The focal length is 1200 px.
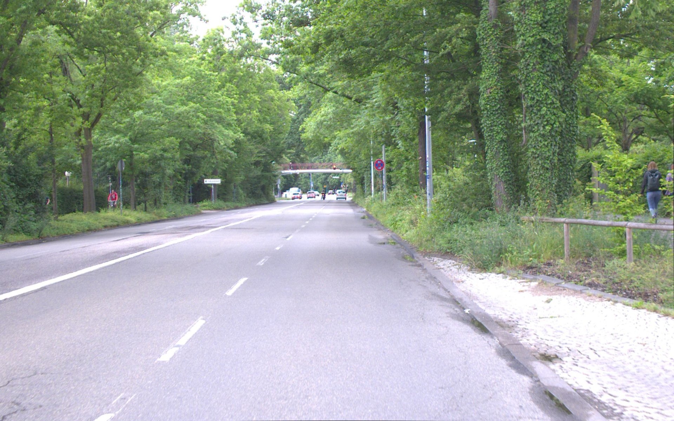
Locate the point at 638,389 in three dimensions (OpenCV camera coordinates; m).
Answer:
(2.16, 1.29, 8.54)

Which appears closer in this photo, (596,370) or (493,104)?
(596,370)

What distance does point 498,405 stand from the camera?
26.7ft

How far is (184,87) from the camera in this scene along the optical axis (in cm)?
7067

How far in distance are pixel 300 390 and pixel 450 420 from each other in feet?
4.52

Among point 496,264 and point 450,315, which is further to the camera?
point 496,264

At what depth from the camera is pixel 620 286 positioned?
14.9 metres

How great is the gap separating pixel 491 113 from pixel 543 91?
10.1 ft

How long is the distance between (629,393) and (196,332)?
16.4 ft

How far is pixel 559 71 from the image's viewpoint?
854 inches

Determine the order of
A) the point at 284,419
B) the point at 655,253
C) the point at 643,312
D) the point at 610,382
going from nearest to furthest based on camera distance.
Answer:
1. the point at 284,419
2. the point at 610,382
3. the point at 643,312
4. the point at 655,253

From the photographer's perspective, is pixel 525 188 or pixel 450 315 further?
pixel 525 188

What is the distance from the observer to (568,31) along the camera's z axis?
2162cm

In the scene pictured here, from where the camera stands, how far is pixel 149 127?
68231mm

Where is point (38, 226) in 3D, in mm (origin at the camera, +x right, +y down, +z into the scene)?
(-10464, 698, 42419)

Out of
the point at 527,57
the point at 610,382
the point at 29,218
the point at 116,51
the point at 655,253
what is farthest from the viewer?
the point at 116,51

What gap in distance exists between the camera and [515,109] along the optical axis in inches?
973

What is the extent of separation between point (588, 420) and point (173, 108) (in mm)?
63023

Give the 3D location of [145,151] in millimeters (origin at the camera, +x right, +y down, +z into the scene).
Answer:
(-11104, -3226, 70546)

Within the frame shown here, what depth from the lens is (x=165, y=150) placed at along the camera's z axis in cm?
7483

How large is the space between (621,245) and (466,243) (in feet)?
11.9

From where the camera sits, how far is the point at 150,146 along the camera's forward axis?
68274mm

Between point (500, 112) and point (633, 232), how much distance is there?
598 centimetres
